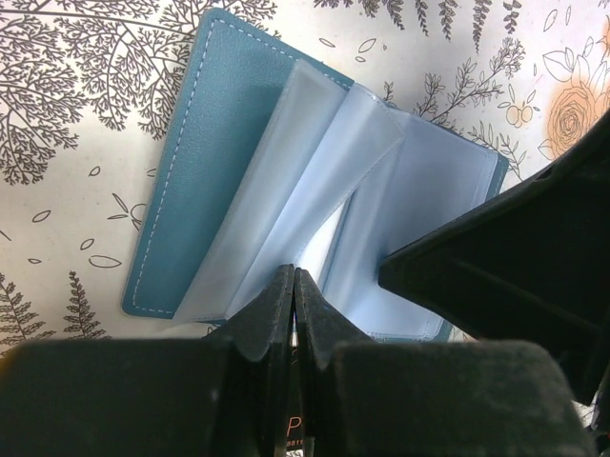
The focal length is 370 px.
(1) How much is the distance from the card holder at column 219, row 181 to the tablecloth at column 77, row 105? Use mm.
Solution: 49 mm
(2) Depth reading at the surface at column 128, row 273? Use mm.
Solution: 131 mm
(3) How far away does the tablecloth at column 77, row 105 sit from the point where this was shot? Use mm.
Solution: 114 mm
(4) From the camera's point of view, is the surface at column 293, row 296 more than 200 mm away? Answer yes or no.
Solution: no
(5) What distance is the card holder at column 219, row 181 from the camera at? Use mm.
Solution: 132 mm
